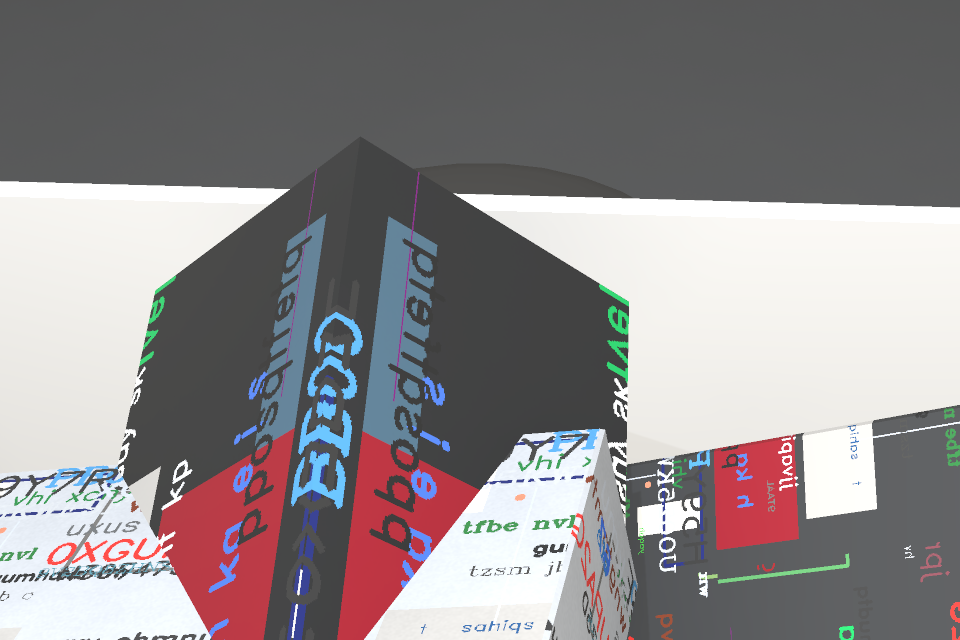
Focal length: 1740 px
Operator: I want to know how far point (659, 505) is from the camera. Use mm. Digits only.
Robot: 347
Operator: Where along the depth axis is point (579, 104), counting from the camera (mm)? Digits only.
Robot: 707
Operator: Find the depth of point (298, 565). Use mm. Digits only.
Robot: 283
